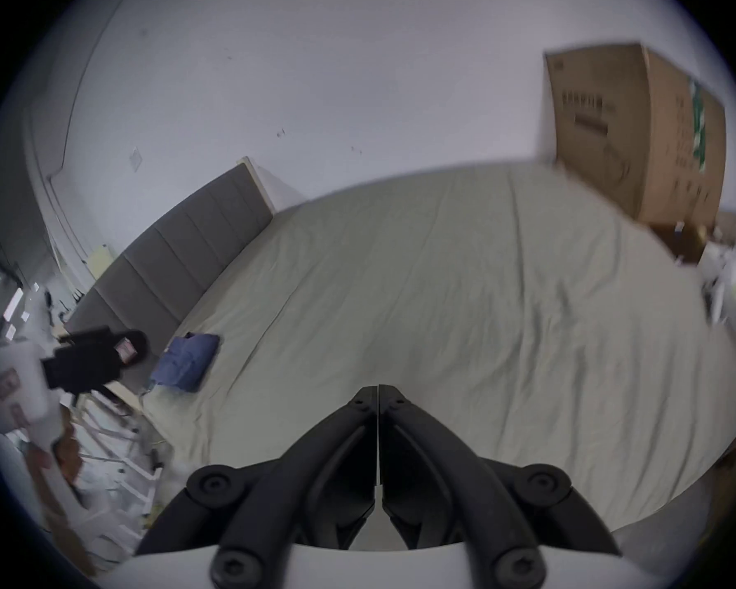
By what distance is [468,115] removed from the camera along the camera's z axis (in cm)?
71.3

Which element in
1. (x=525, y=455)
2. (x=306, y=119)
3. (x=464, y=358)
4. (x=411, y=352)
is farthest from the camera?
(x=306, y=119)

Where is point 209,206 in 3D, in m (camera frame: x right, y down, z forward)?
(-0.692, -0.381, 0.826)

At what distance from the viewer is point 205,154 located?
103.5 cm

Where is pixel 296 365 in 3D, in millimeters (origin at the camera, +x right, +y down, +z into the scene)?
(-127, 126, 393)

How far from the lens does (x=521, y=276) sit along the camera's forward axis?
0.365 m

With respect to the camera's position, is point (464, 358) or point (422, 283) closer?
point (464, 358)

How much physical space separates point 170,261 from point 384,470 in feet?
3.153

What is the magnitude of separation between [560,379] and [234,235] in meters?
1.205

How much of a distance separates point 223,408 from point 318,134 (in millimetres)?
1105

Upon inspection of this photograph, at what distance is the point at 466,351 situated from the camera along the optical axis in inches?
12.27

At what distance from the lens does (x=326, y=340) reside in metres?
0.413

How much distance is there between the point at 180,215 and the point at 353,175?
0.791 m

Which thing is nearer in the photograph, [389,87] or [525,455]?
[525,455]

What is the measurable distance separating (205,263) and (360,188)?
2.466 feet

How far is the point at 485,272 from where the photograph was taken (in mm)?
403

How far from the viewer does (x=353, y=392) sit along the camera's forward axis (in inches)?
12.78

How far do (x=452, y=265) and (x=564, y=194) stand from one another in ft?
1.625

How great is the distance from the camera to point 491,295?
14.30 inches

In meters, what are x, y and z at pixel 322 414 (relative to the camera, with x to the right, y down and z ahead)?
(-0.068, 0.176, 0.311)

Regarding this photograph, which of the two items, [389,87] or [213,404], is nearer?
[213,404]

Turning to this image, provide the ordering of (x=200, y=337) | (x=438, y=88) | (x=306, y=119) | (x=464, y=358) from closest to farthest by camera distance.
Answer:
1. (x=464, y=358)
2. (x=200, y=337)
3. (x=438, y=88)
4. (x=306, y=119)

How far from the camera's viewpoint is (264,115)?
856 millimetres
